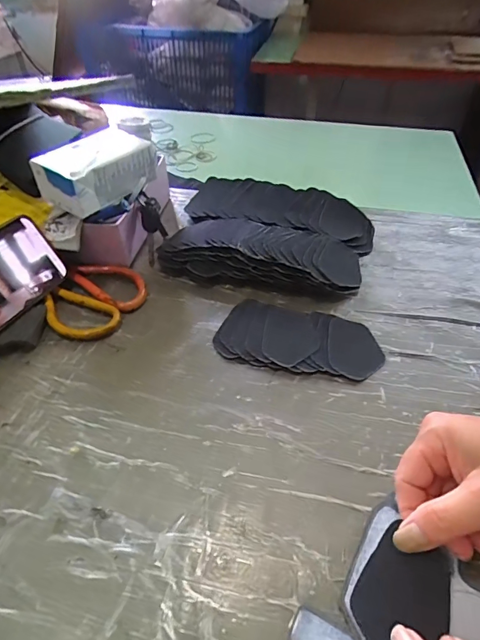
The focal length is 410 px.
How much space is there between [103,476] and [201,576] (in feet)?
0.329

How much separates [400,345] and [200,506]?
23.3cm

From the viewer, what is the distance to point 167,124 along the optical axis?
2.725 feet

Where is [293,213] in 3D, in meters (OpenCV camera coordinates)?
(0.063, -0.127, 0.485)

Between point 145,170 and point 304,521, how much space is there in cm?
35.9

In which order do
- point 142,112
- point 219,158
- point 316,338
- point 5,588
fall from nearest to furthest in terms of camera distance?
point 5,588 < point 316,338 < point 142,112 < point 219,158

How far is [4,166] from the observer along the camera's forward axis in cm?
43.4

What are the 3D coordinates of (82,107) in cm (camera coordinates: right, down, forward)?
(-30.1, -40.5, 77.9)

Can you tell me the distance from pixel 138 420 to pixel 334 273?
0.246m

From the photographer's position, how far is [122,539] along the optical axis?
27.2 cm

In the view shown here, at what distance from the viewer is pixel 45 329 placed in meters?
0.398

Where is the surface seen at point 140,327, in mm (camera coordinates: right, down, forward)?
(-99, 7, 405)

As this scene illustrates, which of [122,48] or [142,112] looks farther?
[122,48]

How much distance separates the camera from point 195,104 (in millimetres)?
1286

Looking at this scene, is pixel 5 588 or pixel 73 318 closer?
pixel 5 588

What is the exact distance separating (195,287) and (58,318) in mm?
143

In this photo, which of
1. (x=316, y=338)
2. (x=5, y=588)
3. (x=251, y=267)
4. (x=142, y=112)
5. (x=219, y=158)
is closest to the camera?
(x=5, y=588)

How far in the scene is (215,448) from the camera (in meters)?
0.318

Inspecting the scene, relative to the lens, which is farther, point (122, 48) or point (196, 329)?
point (122, 48)

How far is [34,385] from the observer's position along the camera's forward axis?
0.356 meters

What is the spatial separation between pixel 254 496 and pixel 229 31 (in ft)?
3.729

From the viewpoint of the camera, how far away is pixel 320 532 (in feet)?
0.900

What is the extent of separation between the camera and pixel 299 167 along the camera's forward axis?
1.063m
